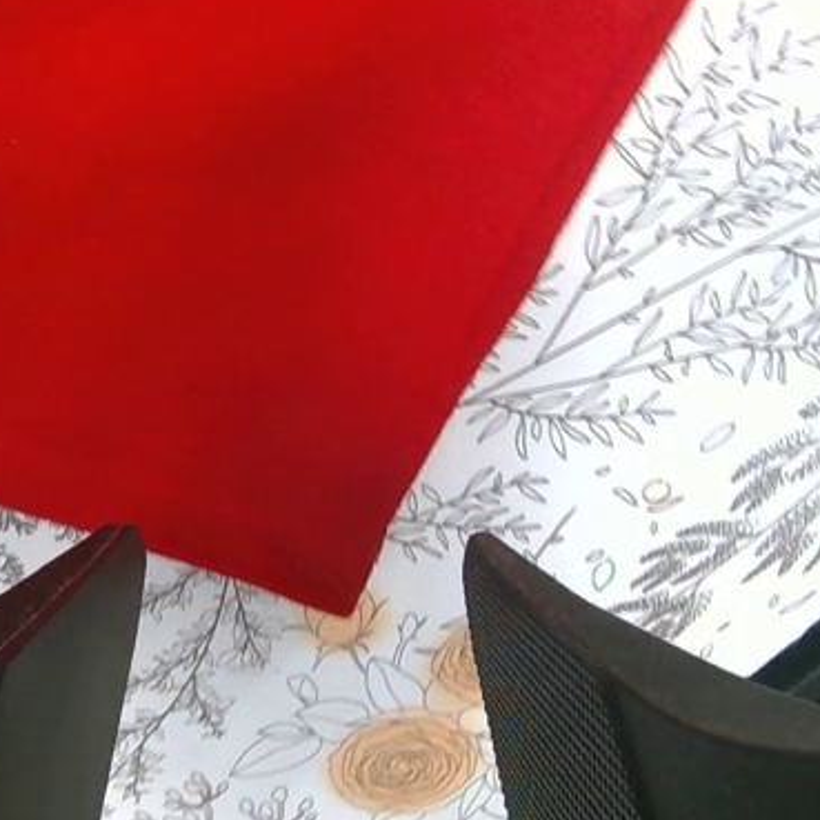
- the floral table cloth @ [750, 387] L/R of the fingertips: Right.
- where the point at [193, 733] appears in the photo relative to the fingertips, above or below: Below.
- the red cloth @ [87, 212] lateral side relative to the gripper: Left.
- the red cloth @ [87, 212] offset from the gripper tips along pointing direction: 4.0 cm.
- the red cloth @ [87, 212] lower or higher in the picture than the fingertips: Higher.
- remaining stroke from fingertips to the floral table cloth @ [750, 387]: 3.7 cm.
